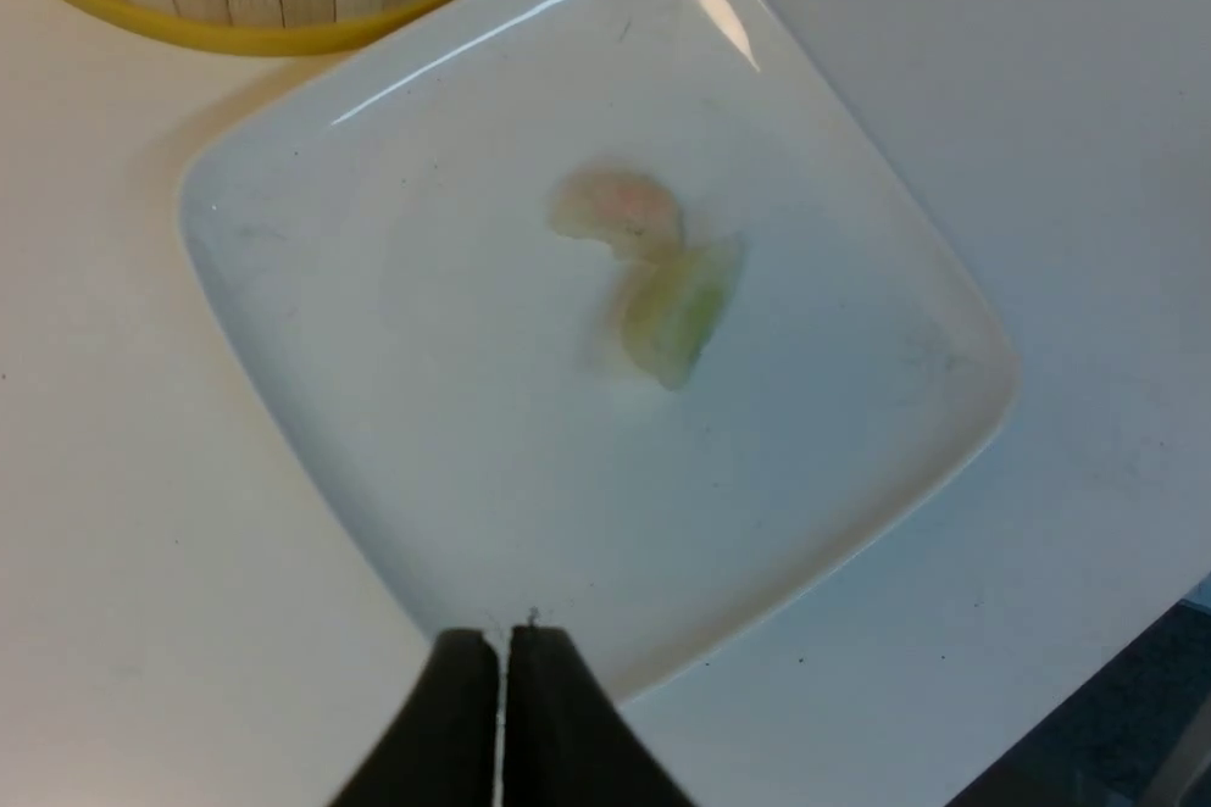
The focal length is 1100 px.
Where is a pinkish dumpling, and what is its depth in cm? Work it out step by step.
Location: (615, 206)
Opposite edges: (552, 211), (680, 218)
Apparent size = √((680 − 552)² + (218 − 211)²) = 128 px
Real size ≈ 4.6 cm
Depth = focal length × real size ÷ apparent size = 1100 × 4.6 ÷ 128 = 39.5 cm
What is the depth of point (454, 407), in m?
0.370
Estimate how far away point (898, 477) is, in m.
0.384
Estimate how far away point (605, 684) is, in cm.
35.9
